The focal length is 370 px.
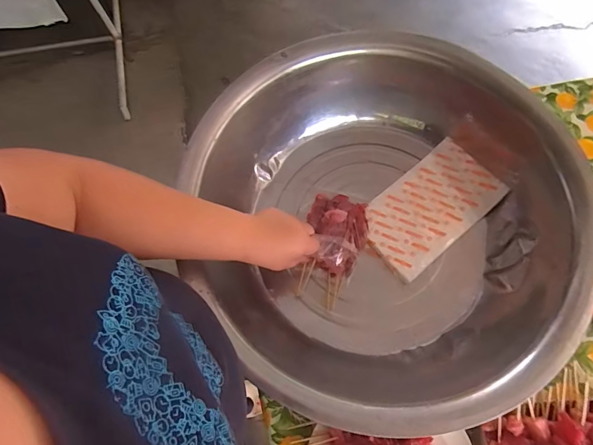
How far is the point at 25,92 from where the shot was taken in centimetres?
162.2

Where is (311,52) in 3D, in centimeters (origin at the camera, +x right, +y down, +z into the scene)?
(2.5, -28.8, 63.2)

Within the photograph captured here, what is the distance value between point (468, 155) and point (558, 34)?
4.776ft

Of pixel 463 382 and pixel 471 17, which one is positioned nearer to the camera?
pixel 463 382

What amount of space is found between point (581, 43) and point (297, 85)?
167.6 centimetres

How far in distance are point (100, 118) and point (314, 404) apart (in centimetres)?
154.6

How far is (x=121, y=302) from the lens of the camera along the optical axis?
25.1cm

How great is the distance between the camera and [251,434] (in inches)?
47.16

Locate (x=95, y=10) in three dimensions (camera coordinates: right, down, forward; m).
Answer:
(-0.811, -0.861, 1.543)

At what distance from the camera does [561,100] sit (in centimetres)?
75.9

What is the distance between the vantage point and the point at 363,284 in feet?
2.132

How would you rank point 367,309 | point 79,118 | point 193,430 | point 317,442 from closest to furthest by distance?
point 193,430
point 317,442
point 367,309
point 79,118

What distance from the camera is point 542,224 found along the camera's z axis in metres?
0.592

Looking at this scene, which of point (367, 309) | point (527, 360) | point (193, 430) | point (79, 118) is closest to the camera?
point (193, 430)

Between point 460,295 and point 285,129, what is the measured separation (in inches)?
16.68

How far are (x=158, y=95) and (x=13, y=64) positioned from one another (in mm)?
614

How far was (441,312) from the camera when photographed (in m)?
0.616

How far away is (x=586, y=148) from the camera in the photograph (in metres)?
0.724

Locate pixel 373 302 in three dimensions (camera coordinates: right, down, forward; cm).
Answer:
(13.3, 13.7, 63.9)

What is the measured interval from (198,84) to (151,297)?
1698mm

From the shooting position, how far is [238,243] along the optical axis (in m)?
0.496

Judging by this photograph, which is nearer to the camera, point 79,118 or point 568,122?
point 568,122
